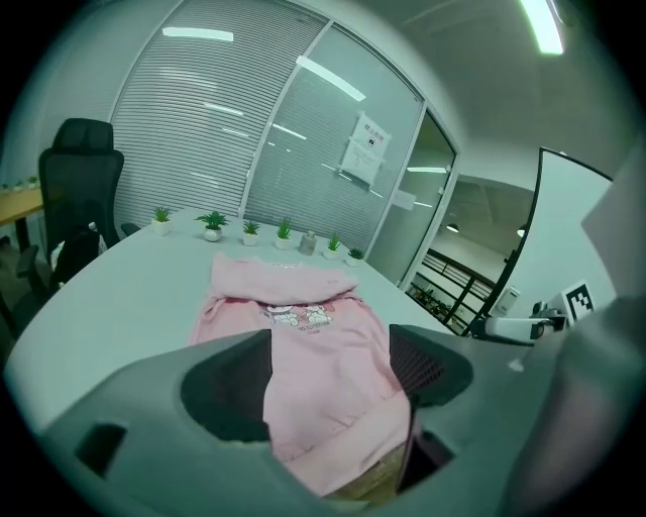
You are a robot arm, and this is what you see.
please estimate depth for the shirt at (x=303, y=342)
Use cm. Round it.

23 centimeters.

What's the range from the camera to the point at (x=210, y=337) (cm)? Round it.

17 centimeters.

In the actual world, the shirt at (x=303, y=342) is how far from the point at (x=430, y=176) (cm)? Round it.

214 centimeters.

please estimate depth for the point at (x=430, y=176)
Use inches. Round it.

60 inches.

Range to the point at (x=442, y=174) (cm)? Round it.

156 centimeters.

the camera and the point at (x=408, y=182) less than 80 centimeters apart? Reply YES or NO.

NO.

